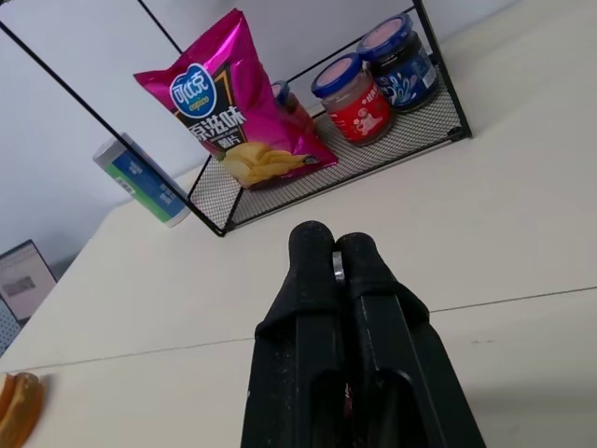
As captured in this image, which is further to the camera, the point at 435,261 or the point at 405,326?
the point at 435,261

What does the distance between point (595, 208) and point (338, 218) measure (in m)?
0.195

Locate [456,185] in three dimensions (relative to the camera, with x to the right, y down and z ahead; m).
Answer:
(0.131, -0.032, 0.295)

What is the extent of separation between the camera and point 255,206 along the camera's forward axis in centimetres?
46.6

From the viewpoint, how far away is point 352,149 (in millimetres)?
425

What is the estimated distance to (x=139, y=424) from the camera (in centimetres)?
32.3

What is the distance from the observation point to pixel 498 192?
26.5 centimetres

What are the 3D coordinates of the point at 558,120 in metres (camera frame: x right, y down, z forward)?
(0.203, -0.080, 0.278)

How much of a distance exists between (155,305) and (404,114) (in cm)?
37.1

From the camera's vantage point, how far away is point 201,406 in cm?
29.3

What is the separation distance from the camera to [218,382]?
0.986ft

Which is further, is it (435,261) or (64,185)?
(64,185)

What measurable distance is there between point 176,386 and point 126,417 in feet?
0.210

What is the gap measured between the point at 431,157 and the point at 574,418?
22.8 cm

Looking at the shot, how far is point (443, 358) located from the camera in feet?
0.207

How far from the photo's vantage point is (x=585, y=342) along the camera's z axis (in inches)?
6.93

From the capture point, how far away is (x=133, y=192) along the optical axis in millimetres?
548

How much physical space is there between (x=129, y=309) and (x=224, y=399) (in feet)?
0.861

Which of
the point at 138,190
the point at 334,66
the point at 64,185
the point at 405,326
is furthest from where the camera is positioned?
the point at 64,185

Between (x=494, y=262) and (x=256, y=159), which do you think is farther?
(x=256, y=159)

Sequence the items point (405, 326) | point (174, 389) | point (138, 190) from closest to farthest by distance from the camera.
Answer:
point (405, 326) < point (174, 389) < point (138, 190)

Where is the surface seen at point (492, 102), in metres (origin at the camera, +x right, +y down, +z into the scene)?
(0.184, -0.114, 0.338)

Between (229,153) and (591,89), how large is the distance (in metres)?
0.329
